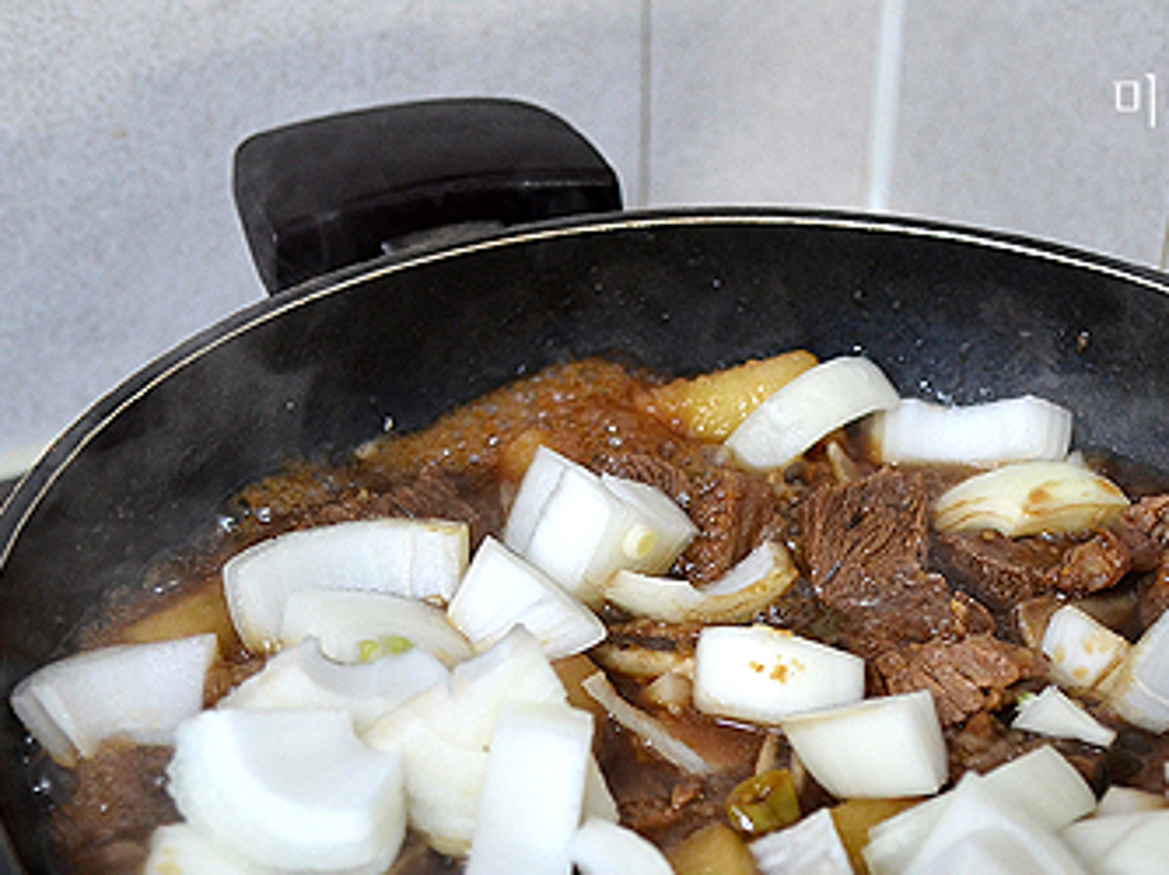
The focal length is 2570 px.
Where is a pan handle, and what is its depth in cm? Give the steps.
Location: (407, 180)
Opposite edges: (239, 208), (600, 155)
Size in pixels = √((600 - 239)² + (208 - 155)²) = 365 px
True size ≈ 8.9 cm
Distance from the camera = focal length · true size / size in pixels = 2570 · 8.9 / 365 = 62.7 cm
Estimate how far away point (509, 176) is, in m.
0.63
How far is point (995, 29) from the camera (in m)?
0.75
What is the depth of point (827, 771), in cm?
50.9
